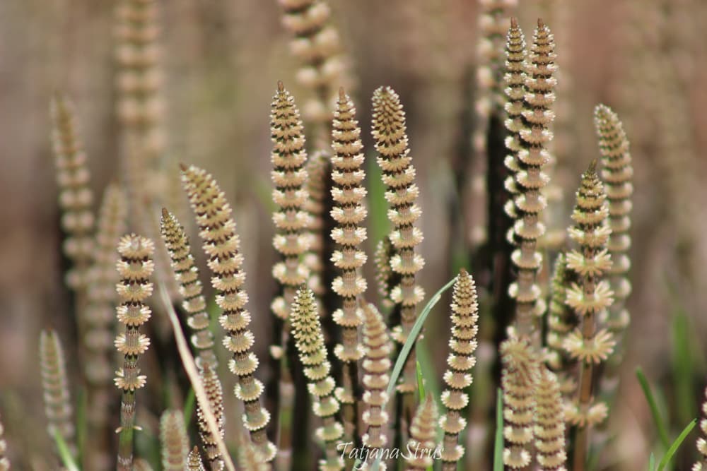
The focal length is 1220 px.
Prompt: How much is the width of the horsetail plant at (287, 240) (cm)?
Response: Approximately 0.9cm

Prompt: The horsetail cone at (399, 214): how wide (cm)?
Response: Approximately 0.7cm

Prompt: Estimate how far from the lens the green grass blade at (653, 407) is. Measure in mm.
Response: Approximately 329mm

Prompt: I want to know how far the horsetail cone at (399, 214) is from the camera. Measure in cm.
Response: Approximately 28.6cm

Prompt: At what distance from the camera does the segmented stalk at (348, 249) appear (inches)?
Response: Approximately 11.4in

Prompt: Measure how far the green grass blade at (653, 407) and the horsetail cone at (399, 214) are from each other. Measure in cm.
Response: Approximately 9.7cm

